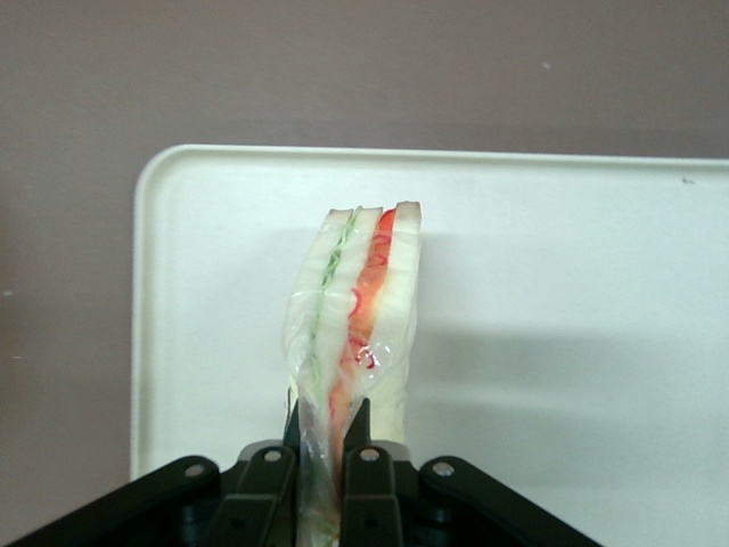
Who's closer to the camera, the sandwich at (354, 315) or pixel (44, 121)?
The sandwich at (354, 315)
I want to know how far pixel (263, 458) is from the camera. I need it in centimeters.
11.6 cm
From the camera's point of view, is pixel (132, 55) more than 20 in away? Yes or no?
No
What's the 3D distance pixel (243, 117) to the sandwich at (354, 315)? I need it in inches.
6.9 in
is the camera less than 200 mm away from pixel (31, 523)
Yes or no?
No
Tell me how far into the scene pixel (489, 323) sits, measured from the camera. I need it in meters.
0.265 m
